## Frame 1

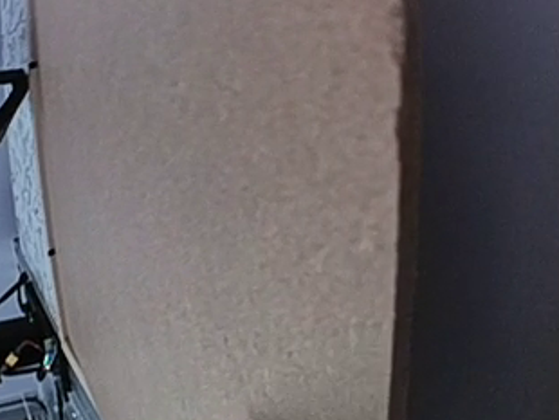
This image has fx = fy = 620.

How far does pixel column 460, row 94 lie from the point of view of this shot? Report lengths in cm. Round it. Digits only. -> 12
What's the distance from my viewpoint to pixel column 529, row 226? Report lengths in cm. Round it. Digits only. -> 11
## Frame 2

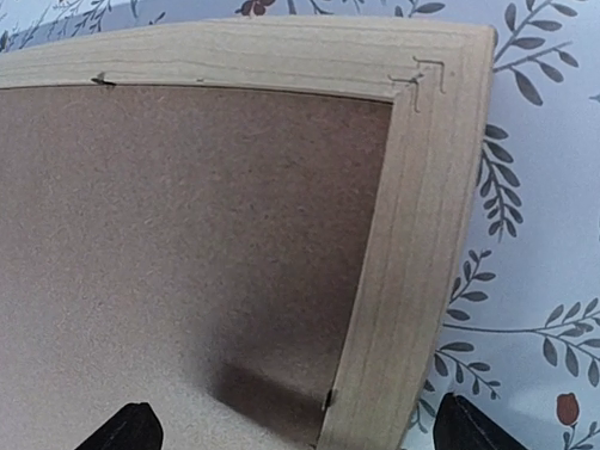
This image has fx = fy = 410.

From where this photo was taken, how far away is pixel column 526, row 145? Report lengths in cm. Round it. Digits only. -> 9
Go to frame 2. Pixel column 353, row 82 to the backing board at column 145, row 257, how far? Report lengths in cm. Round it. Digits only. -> 8
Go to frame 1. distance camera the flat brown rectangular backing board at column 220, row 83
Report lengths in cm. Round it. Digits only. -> 10
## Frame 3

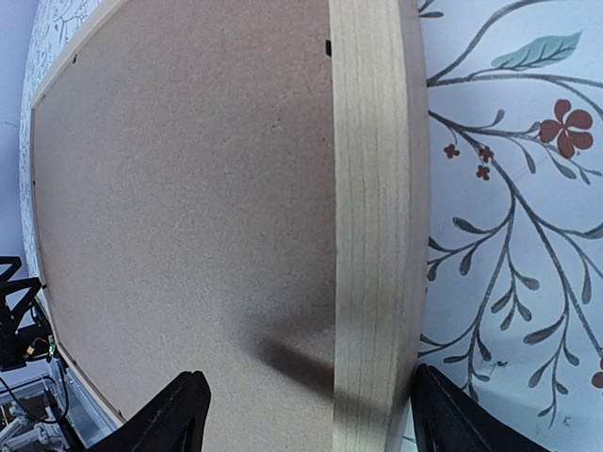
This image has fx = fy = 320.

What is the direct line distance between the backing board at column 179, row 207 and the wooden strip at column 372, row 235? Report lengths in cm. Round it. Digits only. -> 9
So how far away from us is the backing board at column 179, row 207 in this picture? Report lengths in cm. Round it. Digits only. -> 13
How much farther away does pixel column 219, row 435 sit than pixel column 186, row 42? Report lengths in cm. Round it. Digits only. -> 3
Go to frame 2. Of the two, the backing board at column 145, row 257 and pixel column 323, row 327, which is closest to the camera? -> pixel column 323, row 327
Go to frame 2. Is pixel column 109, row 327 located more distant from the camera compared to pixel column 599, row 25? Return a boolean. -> True
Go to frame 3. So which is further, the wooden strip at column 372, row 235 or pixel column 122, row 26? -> pixel column 122, row 26
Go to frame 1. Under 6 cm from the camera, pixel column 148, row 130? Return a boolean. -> False
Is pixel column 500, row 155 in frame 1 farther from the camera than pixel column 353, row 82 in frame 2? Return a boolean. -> True
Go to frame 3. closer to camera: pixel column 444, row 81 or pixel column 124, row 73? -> pixel column 444, row 81
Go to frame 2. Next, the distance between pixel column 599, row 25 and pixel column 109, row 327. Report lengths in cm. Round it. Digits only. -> 18
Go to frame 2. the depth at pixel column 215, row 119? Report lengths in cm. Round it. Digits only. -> 11
